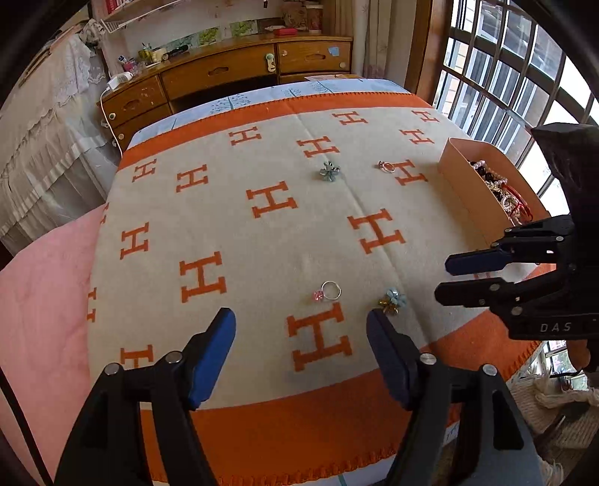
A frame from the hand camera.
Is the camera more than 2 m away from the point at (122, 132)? no
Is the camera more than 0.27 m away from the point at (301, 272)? no
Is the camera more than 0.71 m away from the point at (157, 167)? no
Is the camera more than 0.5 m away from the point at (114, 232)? no
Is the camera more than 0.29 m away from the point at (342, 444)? no
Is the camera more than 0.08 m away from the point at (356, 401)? yes
